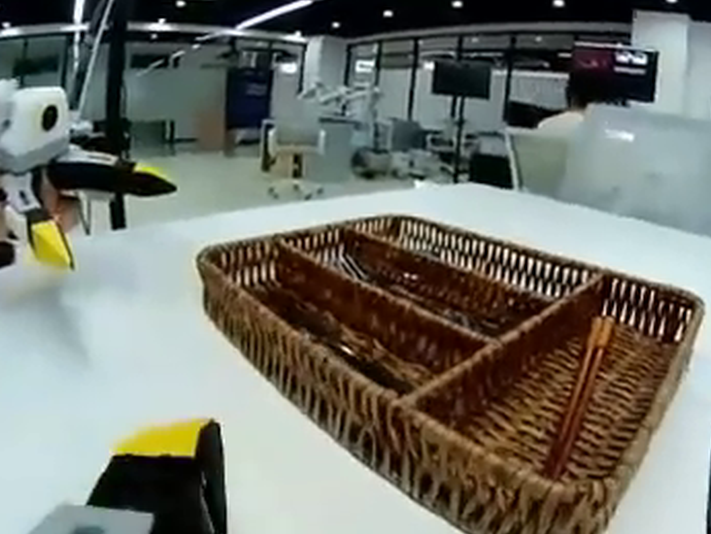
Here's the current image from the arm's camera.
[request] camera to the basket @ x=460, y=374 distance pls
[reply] 21.1 centimetres
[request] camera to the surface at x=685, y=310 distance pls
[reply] 27.5 centimetres
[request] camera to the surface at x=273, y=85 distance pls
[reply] 550.0 centimetres
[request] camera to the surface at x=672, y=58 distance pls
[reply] 331.8 centimetres
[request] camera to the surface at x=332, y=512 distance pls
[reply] 18.4 centimetres
